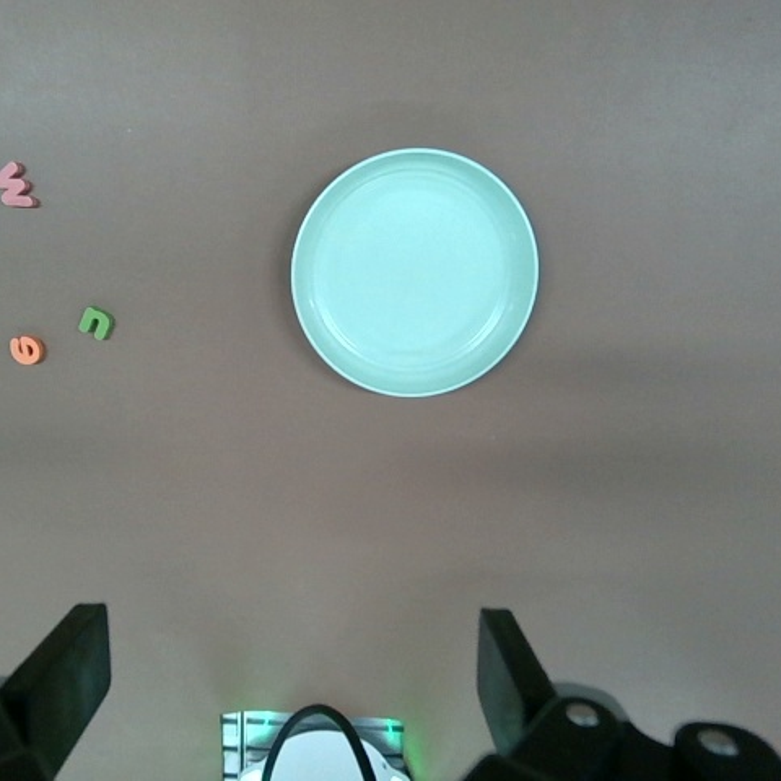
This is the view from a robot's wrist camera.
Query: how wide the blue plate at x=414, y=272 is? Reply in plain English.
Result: About 19.7cm.
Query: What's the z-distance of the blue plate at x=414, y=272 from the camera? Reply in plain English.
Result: About 52.7cm.
